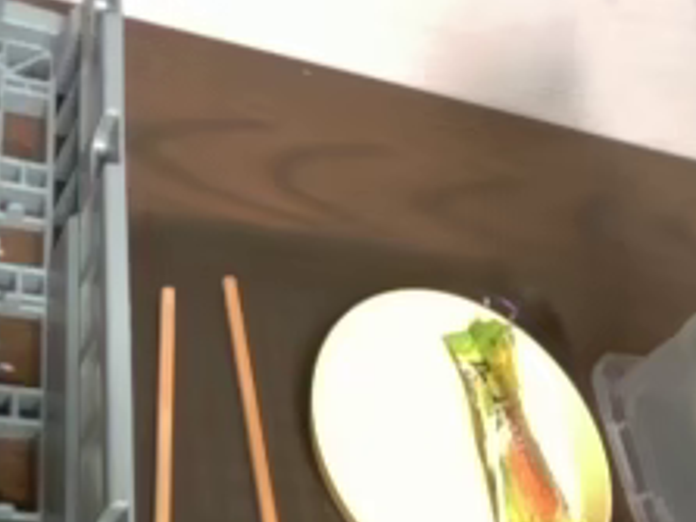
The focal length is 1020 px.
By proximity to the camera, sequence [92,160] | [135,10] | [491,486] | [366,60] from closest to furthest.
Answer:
[92,160] → [491,486] → [135,10] → [366,60]

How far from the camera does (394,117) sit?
2.329 feet

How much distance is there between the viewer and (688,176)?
0.837 metres

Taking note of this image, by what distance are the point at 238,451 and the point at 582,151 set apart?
0.410 metres

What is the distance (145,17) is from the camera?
64.5cm

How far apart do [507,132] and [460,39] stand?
8.6 cm

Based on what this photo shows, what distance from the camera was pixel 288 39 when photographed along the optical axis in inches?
26.78

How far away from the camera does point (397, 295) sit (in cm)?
58.2

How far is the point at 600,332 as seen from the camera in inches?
26.81

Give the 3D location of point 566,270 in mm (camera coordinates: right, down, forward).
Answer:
(144, 8, 702)

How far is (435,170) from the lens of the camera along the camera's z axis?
0.698m

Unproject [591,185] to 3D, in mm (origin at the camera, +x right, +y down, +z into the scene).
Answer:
(174, -53, 770)

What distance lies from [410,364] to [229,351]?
0.361 feet

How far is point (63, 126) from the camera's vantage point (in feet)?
1.728

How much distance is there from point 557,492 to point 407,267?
0.159 m

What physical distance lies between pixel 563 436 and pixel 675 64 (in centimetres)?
31.2

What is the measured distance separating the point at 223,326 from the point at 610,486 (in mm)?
234

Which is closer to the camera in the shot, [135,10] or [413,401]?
[413,401]

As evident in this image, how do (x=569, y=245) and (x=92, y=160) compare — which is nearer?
(x=92, y=160)

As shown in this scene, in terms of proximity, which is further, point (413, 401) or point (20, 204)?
point (413, 401)

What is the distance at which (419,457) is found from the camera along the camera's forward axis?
54.5 cm

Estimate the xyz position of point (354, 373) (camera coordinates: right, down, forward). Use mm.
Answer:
(2, 62, 554)

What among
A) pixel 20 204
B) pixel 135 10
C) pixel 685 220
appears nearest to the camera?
pixel 20 204
